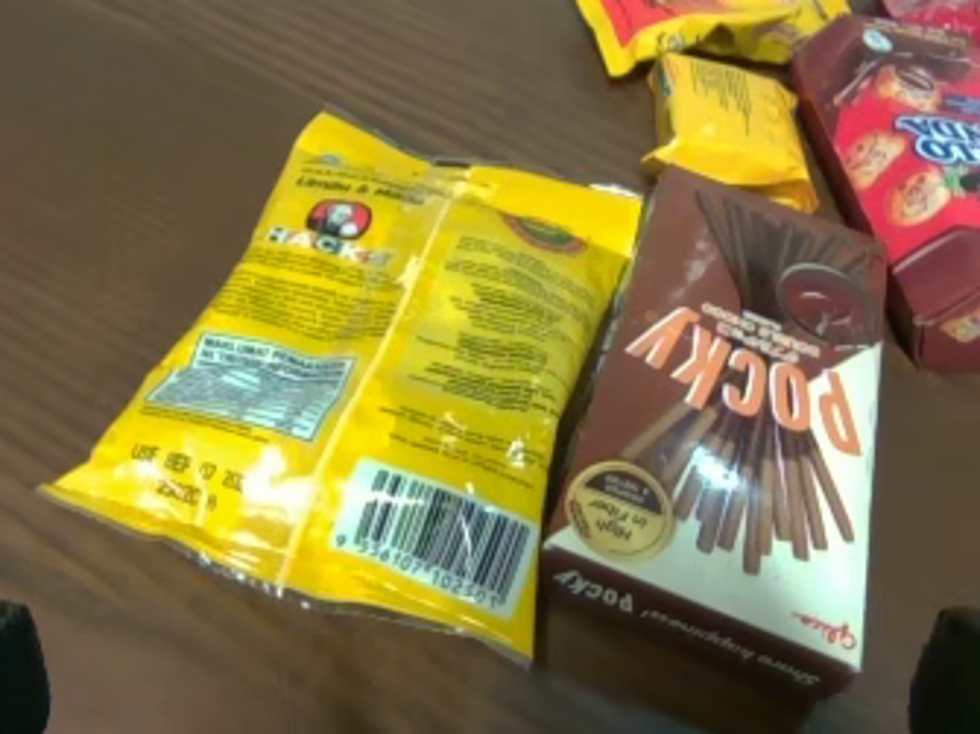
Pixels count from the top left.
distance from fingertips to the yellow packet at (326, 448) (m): 0.12
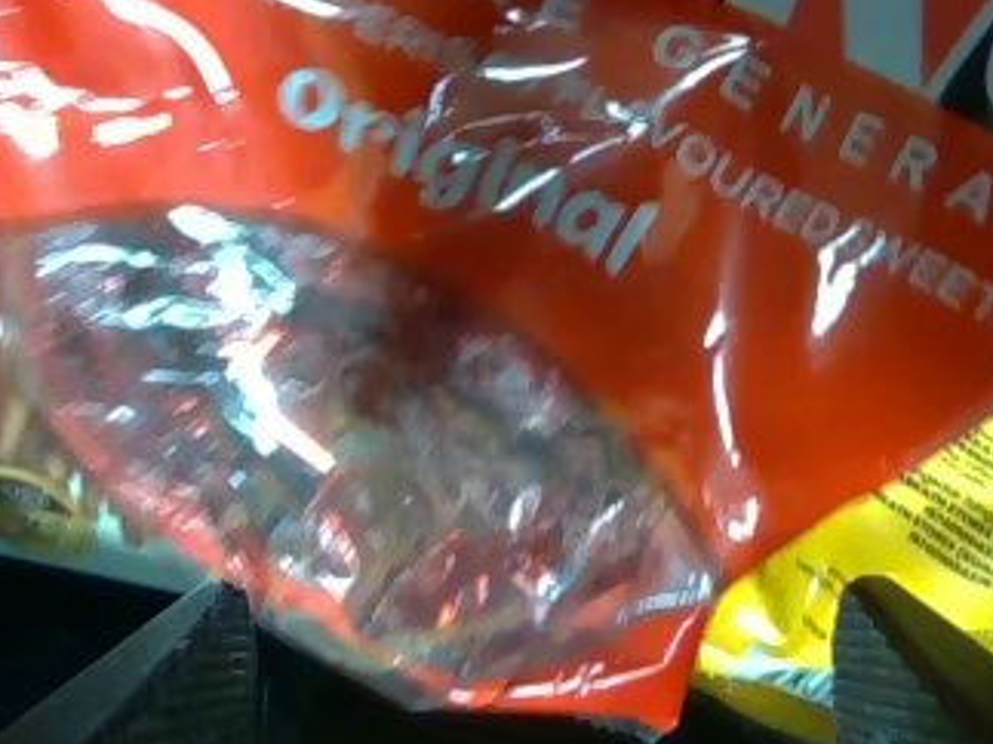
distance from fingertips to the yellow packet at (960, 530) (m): 0.07
